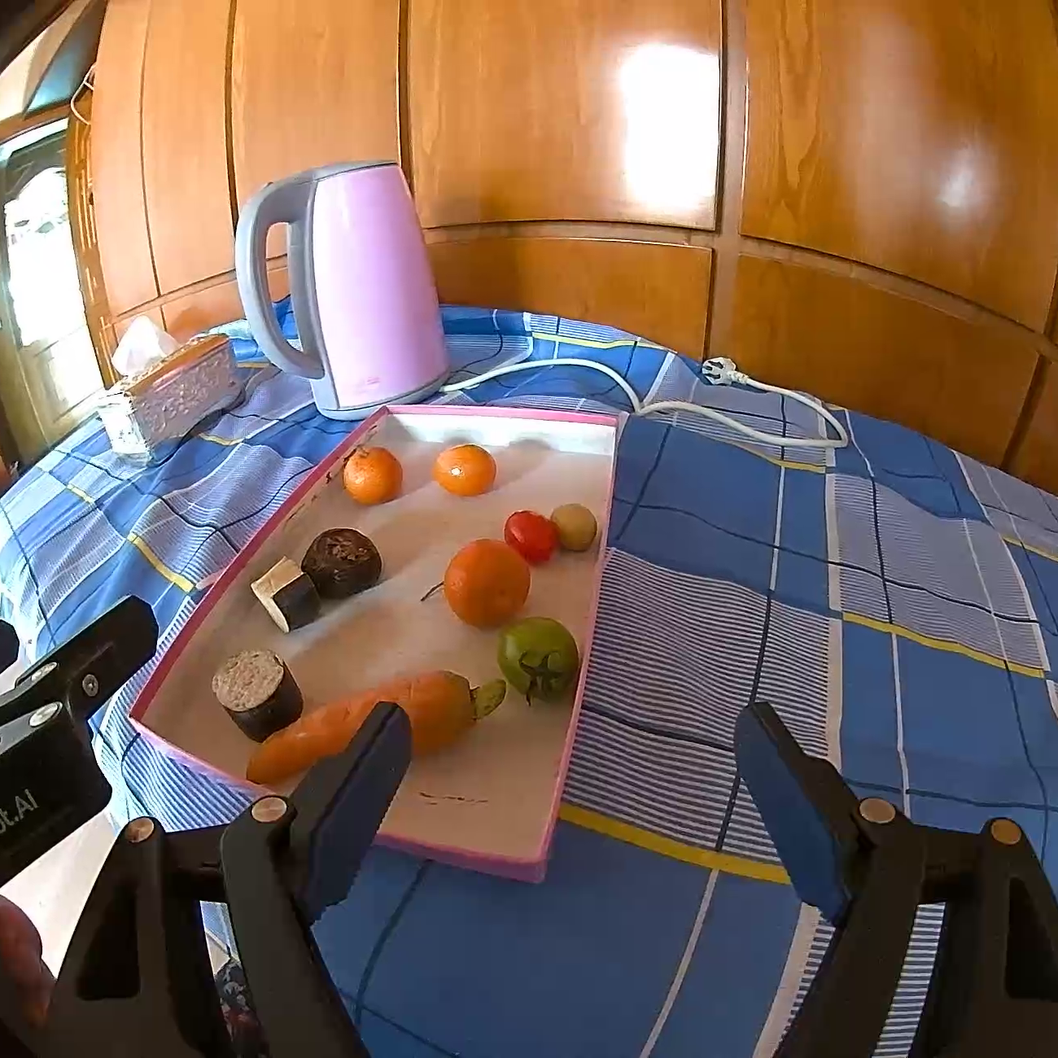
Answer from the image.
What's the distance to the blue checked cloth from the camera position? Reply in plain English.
It's 0.240 m away.
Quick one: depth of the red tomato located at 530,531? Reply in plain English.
Close to 0.260 m.
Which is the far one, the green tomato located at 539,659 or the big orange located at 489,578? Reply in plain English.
That would be the big orange.
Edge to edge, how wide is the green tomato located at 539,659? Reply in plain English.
Approximately 0.031 m.
